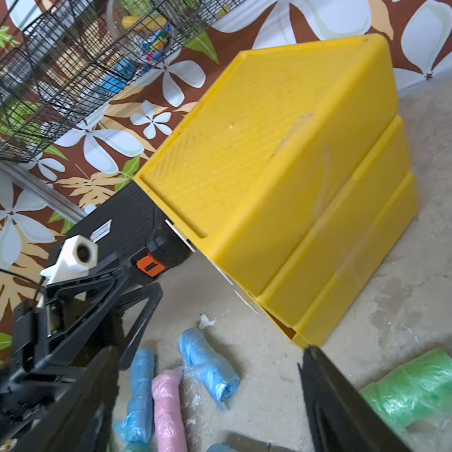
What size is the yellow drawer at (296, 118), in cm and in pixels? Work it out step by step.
True size ≈ 20.0 cm
Endpoints: (192, 242), (367, 35)
Apparent size = √((367 − 192)² + (242 − 35)²) = 271 px
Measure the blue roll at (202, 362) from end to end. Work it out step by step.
True size ≈ 9.8 cm
Endpoints: (179, 337), (232, 395)
Apparent size = √((232 − 179)² + (395 − 337)²) = 79 px
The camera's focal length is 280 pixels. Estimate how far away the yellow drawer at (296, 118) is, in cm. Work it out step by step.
Depth = focal length × true size ÷ apparent size = 280 × 20.0 ÷ 271 = 20.7 cm
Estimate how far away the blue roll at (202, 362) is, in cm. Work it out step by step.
Depth = focal length × true size ÷ apparent size = 280 × 9.8 ÷ 79 = 34.7 cm
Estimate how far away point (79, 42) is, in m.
0.492
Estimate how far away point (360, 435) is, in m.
0.061
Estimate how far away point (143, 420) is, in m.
0.372
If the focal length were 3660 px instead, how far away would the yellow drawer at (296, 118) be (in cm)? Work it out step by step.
Depth = focal length × true size ÷ apparent size = 3660 × 20.0 ÷ 271 = 270.1 cm
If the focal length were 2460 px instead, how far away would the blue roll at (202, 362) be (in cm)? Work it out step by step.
Depth = focal length × true size ÷ apparent size = 2460 × 9.8 ÷ 79 = 305.2 cm
